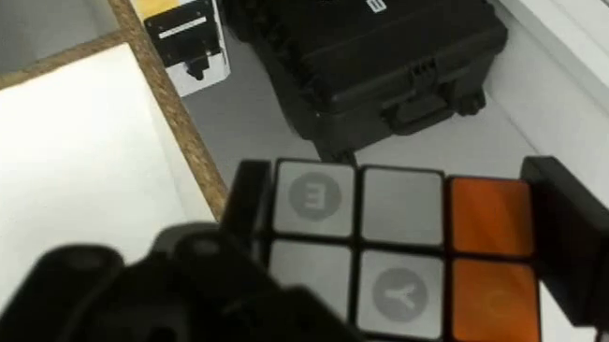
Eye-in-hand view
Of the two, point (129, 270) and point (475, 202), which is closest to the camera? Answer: point (129, 270)
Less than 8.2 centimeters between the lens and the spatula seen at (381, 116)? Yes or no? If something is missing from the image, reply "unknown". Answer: unknown
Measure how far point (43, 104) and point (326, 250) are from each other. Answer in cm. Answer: 26.6
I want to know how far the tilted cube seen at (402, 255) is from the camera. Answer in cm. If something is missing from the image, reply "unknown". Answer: 15.2
